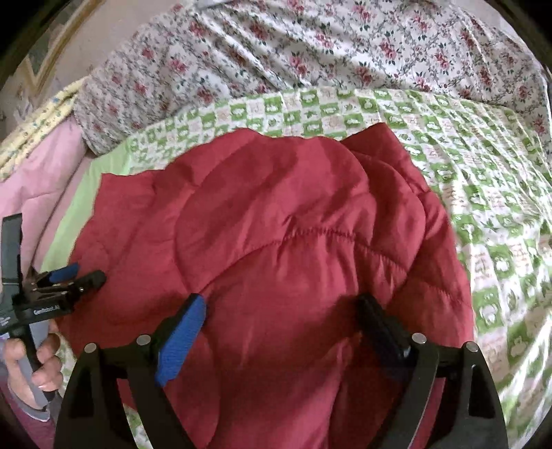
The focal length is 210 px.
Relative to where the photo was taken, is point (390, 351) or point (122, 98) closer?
point (390, 351)

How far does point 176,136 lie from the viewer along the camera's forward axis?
0.47 meters

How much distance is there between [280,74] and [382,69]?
23.1cm

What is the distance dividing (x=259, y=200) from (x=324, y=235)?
1.91 inches

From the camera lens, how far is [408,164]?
0.14 m

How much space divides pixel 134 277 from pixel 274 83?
46.8 centimetres

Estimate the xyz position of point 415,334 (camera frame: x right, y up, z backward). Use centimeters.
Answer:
(5.7, -4.1, -6.9)

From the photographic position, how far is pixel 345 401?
0.08 meters

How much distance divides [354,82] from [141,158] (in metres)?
0.61

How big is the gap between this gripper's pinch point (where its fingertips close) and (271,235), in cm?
3.7

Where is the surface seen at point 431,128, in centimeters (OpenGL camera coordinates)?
(28.1, 20.0, -28.1)

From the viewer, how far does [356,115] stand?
33.9 cm

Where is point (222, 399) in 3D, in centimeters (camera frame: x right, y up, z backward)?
(-3.0, -8.6, -8.5)

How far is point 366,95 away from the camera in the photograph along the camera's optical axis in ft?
1.12

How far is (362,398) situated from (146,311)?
0.14 m

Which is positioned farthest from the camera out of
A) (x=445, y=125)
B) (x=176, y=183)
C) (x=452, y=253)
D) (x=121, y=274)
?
(x=445, y=125)

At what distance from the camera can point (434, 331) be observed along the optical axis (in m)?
0.08

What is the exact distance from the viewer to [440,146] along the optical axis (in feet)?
0.82

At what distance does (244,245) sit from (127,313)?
106 millimetres

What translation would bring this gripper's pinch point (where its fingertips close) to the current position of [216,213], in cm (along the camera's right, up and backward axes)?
(-4.7, 5.3, -1.8)

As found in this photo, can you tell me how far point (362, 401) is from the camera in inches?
2.98

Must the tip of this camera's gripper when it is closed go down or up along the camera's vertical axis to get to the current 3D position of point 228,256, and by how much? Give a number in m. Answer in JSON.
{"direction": "up", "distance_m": 0.024}

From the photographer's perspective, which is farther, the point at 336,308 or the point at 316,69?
the point at 316,69

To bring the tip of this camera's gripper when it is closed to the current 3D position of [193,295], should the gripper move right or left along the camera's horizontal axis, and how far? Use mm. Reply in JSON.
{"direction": "left", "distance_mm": 48}

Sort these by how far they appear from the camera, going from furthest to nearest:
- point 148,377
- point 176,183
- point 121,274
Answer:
point 176,183, point 121,274, point 148,377

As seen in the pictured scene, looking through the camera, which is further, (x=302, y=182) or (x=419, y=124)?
(x=419, y=124)

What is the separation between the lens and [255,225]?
13.3cm
